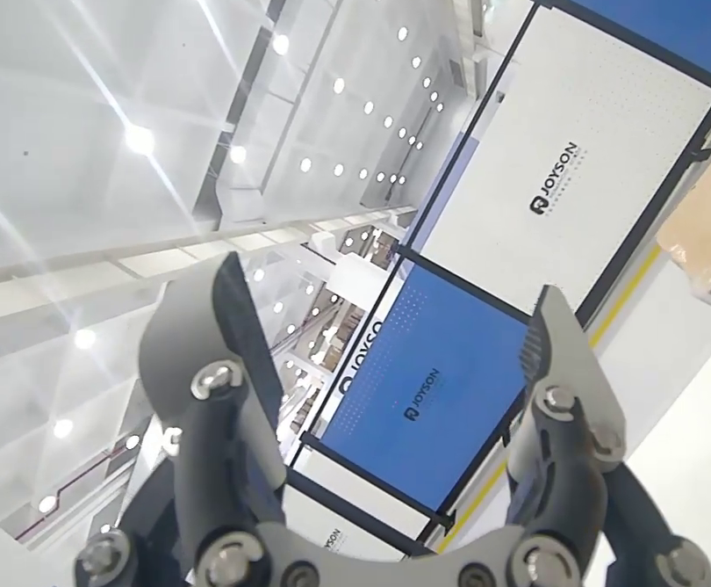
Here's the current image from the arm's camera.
As seen in the photo, which lies farther from the camera: the spot at [283, 39] or the spot at [62, 39]?
Answer: spot at [283, 39]
Tell me which of the spot at [615, 123] and the spot at [123, 152] sits nearer to the lens.
Answer: spot at [615, 123]
camera to the spot at [326, 324] distance pls
Report lengths in cm. Digits only.
Answer: 1356
Which is more close to camera, the spot at [20, 90] or the spot at [373, 223]?
Answer: spot at [20, 90]
Q: distance between the spot at [615, 123] and the spot at [123, 152], in cm? Digits only.
Answer: 906
